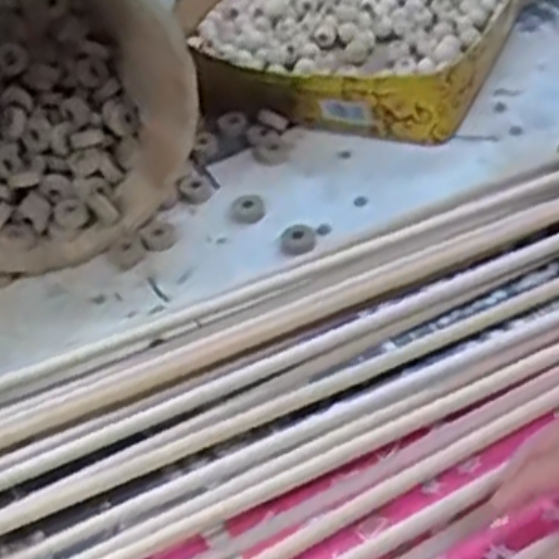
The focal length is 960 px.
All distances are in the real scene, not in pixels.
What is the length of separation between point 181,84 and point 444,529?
36.6 cm

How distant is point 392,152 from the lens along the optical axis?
771 mm

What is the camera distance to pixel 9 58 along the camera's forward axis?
749mm

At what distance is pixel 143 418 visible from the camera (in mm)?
590

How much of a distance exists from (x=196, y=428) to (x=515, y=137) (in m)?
0.368

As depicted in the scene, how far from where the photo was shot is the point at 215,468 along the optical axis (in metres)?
0.559

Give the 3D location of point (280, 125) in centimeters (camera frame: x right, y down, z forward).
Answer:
(0.1, -12.8, 80.2)

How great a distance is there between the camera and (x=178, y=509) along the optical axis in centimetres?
54.0

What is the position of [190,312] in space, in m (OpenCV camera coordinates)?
(-0.061, 0.023, 0.657)

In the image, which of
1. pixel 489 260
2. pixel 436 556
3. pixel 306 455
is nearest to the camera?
pixel 436 556

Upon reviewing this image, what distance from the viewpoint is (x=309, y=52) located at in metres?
0.857

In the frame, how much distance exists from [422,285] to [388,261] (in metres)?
0.030

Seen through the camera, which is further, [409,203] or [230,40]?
[230,40]

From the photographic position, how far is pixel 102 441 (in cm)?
57.7

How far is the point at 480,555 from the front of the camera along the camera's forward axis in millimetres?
496

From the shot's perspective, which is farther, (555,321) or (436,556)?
(555,321)

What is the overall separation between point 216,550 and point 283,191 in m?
0.319

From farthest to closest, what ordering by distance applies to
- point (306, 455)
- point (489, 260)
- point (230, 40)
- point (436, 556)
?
1. point (230, 40)
2. point (489, 260)
3. point (306, 455)
4. point (436, 556)

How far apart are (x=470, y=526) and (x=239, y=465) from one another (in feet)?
0.462

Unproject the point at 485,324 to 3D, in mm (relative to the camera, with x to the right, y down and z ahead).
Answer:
(134, 29, 620)

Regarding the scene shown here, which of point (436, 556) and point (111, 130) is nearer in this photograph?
point (436, 556)

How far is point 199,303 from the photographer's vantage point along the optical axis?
2.185 feet

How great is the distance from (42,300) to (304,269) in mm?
189
